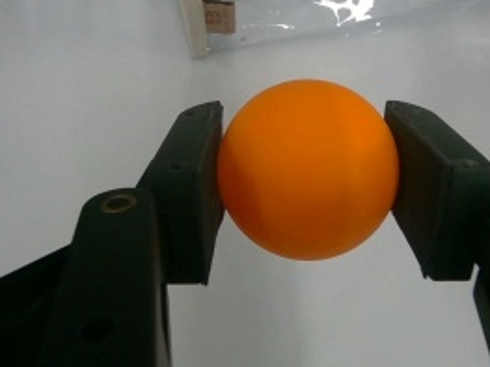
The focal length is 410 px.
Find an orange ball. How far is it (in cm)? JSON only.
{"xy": [306, 153], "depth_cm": 8.7}
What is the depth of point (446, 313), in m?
0.239
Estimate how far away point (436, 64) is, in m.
0.258
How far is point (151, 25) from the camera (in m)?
0.274
